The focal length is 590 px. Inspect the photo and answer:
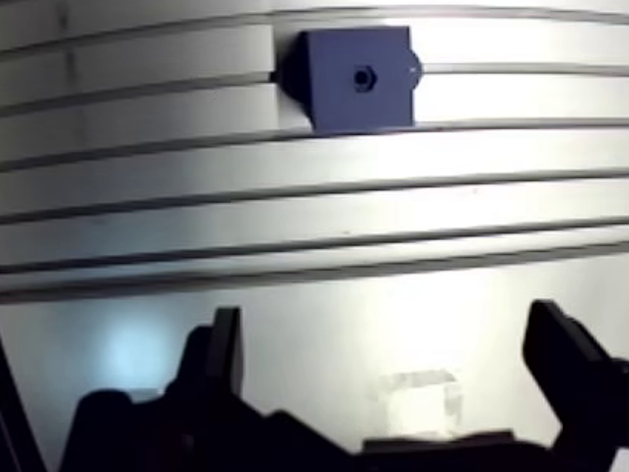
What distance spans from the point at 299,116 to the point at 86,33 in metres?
0.193

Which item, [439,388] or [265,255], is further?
[439,388]

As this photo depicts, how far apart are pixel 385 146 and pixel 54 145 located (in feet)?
0.945

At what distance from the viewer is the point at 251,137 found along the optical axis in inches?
19.52

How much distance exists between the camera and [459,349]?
0.567 meters

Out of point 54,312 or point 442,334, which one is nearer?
point 54,312

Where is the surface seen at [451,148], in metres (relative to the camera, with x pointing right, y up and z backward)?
(0.120, 0.077, -0.505)

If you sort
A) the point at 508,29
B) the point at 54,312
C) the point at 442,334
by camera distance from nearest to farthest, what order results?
the point at 508,29 → the point at 54,312 → the point at 442,334

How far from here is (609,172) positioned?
0.528 m

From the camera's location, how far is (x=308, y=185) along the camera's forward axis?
513 mm

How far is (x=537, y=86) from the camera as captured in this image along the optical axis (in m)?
0.491

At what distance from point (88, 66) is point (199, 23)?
0.329 feet

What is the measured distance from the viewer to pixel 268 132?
495 mm

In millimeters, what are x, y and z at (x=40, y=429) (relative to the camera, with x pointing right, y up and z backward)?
(-292, -208, -560)

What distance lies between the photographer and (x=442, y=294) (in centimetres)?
54.3

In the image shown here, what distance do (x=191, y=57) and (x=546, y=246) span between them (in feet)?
1.218

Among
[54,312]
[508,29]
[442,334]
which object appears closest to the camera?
[508,29]

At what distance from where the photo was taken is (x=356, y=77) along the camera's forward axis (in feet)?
1.377

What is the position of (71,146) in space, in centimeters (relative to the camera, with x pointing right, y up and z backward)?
(-21.0, 7.9, -47.9)

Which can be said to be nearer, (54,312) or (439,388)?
(54,312)

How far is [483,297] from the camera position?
1.798 feet

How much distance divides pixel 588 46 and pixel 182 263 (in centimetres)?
42.3

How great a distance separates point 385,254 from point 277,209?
10.7 centimetres
